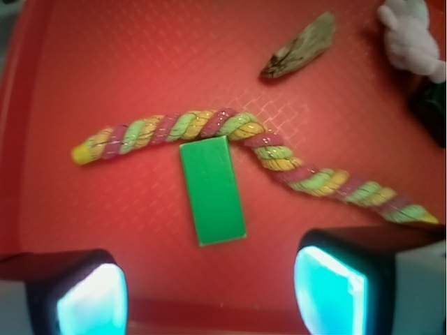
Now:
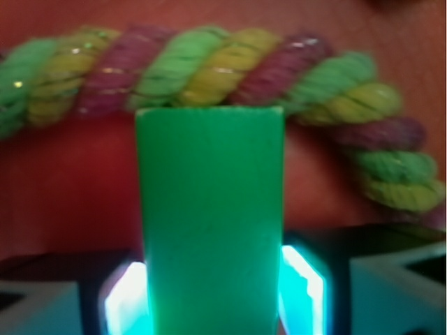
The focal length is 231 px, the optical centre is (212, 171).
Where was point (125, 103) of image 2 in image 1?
[166, 138]
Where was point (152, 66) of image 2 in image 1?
[174, 127]
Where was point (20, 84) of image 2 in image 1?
[134, 135]
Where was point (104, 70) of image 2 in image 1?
[159, 129]
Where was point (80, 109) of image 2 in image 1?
[152, 141]
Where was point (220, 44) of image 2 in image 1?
[194, 117]
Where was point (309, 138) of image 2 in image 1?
[239, 146]
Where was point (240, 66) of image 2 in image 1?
[200, 124]
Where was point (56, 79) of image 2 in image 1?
[145, 133]
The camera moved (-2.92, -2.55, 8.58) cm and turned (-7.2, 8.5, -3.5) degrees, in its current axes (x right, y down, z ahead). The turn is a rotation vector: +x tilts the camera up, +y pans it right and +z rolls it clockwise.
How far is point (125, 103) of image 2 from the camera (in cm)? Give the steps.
In image 1: (166, 138)
Lens distortion: small
With the camera's turn undone = (166, 138) rotated by (7.2, -8.5, 3.5) degrees = (130, 101)
Disparity in x = 130 − 125 = 5 px, too small to triangulate
Depth ≈ 4.5 cm
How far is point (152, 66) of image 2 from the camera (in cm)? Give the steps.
In image 1: (174, 127)
Lens distortion: small
With the camera's turn undone = (174, 127) rotated by (7.2, -8.5, 3.5) degrees = (140, 90)
Disparity in y = 90 − 66 = 24 px
Pixels from centre = 90 − 171 = -81 px
Depth = (focal length × move down − pixels from centre × move ahead) ÷ disparity = (231 × (-2.55) − (-81) × 8.58) ÷ 24 = (-589.05 − (-694.98)) ÷ 24 = 105.93 ÷ 24 = 4.4 cm
